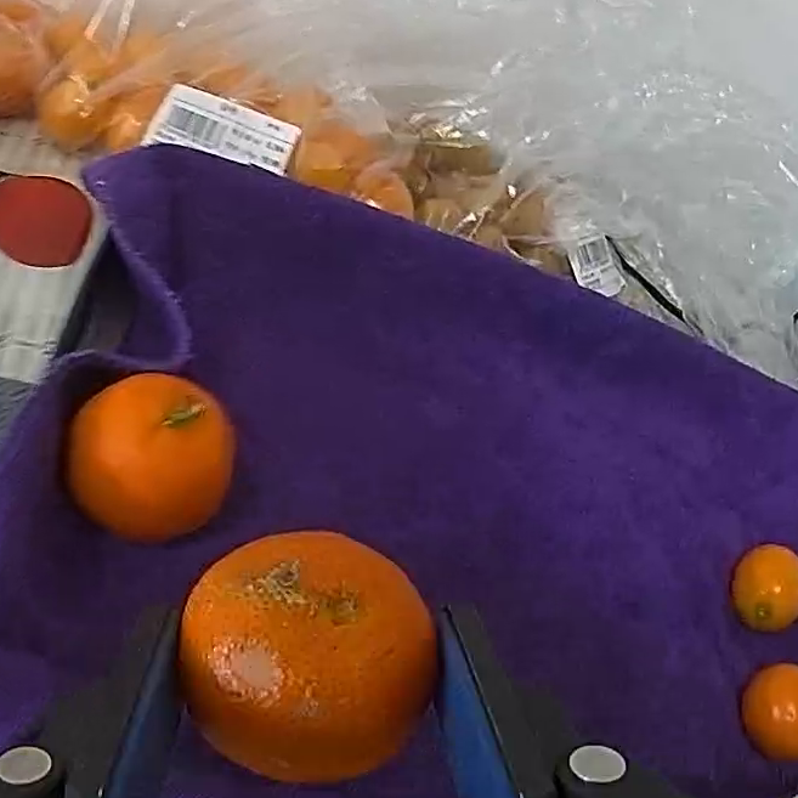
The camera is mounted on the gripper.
**Question:** If the purple towel at (559,463) were slid sideways to the farther side edge of the photo, which edge would it reach, right or left?
a. right
b. left
**Answer:** b

**Question:** When the purple towel at (559,463) is dragged toward the photo's centre, which side of it leads, left or right?
a. left
b. right
**Answer:** a

